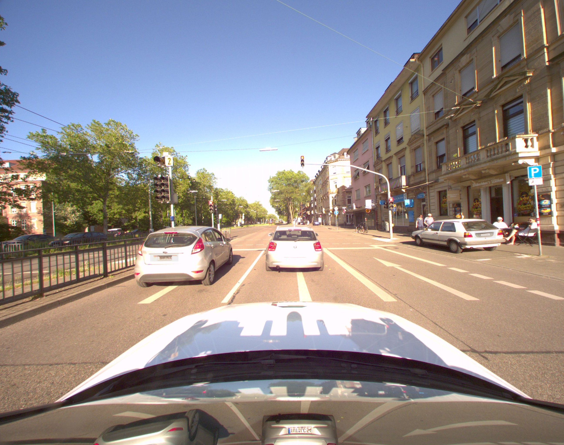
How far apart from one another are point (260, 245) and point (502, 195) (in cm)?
1358

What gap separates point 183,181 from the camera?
42829 millimetres

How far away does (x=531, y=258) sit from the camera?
7221 millimetres

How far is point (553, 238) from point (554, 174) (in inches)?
105

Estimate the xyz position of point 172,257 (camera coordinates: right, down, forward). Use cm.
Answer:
(-246, 77, 459)

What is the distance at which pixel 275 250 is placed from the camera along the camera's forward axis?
19.9 feet

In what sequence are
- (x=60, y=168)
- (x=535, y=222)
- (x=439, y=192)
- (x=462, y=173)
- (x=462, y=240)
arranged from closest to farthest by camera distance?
1. (x=462, y=240)
2. (x=535, y=222)
3. (x=462, y=173)
4. (x=439, y=192)
5. (x=60, y=168)

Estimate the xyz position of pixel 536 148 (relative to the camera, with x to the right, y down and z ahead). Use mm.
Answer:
(11170, -3204, 9396)

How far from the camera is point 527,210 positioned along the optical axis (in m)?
10.2

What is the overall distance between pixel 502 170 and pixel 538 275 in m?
8.06

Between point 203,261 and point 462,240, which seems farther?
point 462,240

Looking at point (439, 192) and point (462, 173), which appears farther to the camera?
point (439, 192)

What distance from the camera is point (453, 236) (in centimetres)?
911

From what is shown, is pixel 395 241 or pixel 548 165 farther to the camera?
pixel 395 241

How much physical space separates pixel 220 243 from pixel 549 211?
533 inches

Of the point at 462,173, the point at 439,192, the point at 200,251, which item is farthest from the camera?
the point at 439,192

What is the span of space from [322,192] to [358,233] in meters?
42.1

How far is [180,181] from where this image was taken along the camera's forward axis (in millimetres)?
42810

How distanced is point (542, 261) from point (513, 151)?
551 centimetres

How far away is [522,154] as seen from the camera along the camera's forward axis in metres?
9.23

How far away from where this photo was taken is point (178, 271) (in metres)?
4.61

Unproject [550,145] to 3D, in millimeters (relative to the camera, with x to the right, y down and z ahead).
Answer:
(11275, -3211, 8995)

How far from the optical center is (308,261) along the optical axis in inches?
232
